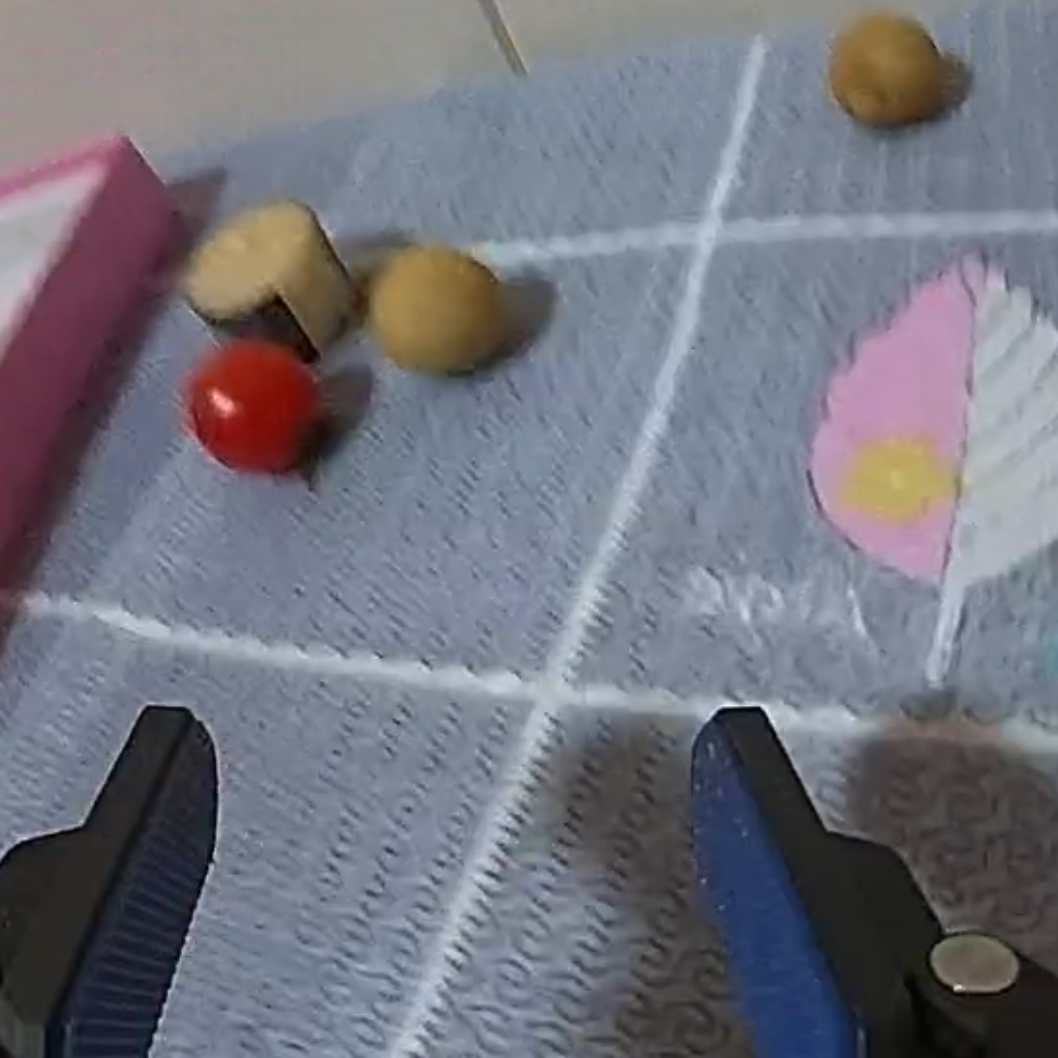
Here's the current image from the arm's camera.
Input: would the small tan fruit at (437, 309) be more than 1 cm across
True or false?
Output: true
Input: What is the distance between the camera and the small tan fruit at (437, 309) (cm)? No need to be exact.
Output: about 23 cm
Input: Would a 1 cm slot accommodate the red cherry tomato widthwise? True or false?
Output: false
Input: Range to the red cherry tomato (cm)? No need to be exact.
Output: about 23 cm
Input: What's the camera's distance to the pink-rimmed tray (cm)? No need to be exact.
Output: about 28 cm
